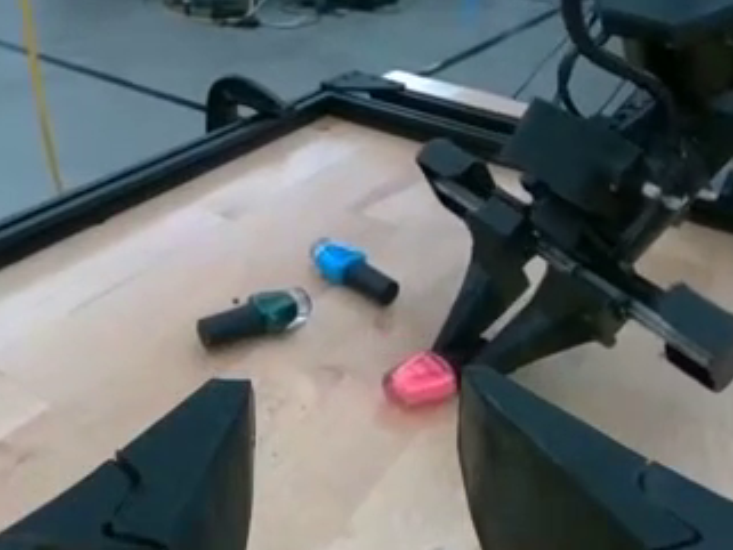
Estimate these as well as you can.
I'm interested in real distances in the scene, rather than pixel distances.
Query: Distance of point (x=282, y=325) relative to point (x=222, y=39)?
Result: Approximately 3.846m.
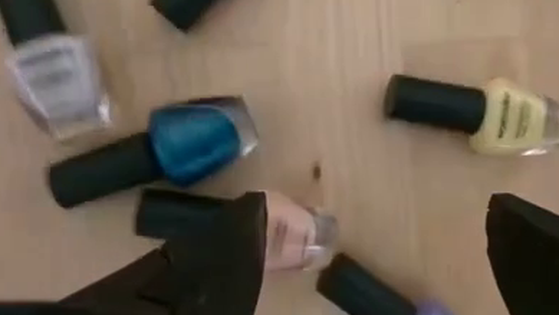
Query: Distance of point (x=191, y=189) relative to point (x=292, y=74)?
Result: Approximately 0.051m.
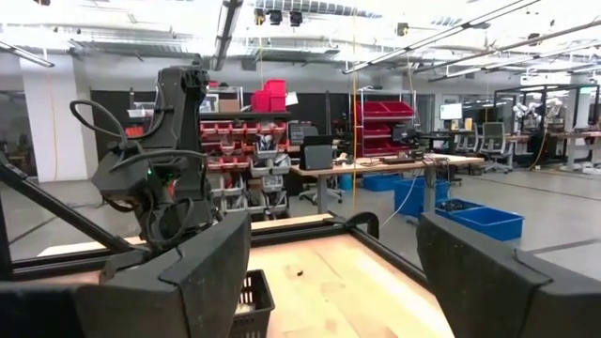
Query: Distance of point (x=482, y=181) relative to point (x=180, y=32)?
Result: Approximately 5.322m.
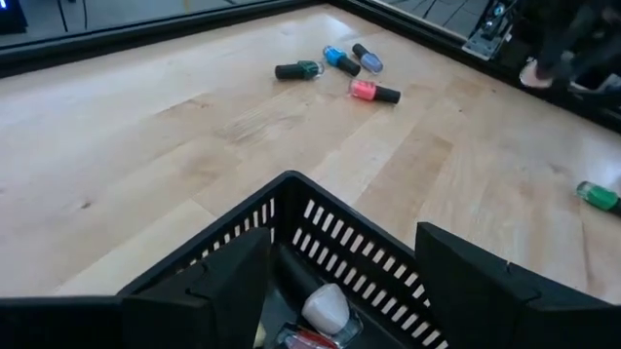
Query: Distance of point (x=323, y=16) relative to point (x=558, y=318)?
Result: Approximately 0.611m.
